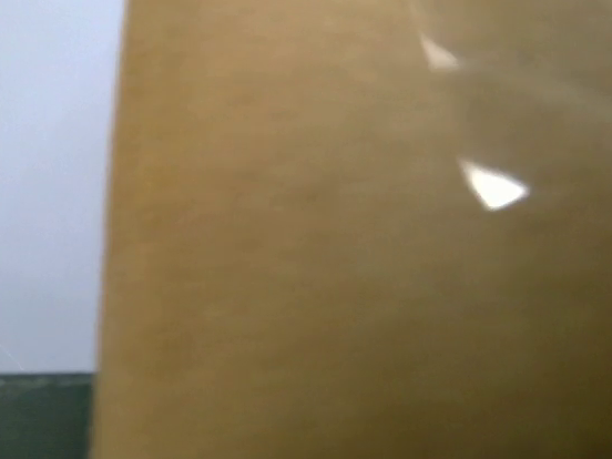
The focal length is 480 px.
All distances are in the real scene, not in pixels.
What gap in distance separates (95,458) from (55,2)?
2.017ft

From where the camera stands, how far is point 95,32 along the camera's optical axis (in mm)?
514

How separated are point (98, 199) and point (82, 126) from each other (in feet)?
0.285

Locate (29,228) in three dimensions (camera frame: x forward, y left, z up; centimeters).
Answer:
(55.1, 34.3, 0.1)

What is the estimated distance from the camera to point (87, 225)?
0.560m

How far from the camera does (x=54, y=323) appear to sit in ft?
1.884

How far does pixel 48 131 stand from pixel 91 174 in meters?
0.071

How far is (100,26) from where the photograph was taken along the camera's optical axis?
51.3cm

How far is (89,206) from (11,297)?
0.515 feet

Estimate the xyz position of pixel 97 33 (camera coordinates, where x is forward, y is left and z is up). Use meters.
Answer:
(0.515, 0.237, 0.223)

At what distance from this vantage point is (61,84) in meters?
0.521

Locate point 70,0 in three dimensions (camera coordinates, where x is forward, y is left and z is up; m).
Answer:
(0.509, 0.267, 0.260)

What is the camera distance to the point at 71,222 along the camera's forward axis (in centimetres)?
55.7

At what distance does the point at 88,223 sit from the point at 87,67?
184mm

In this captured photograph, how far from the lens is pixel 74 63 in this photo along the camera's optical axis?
0.518 metres

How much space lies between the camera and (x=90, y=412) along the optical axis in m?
0.031

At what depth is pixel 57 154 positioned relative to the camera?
534 millimetres
